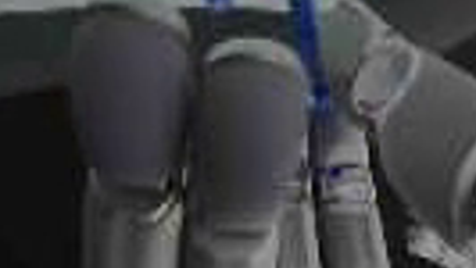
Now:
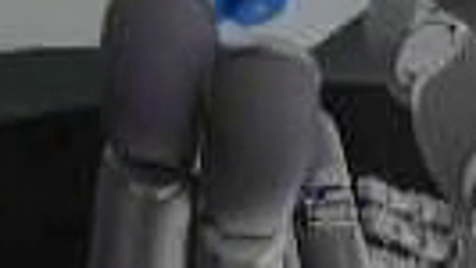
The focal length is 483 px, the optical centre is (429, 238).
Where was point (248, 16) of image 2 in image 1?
out of view
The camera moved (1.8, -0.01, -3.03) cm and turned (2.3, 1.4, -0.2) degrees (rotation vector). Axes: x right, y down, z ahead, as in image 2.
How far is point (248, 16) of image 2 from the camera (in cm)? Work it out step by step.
Same point in image 1: out of view, so can't triangulate
Estimated depth ≈ 26.1 cm
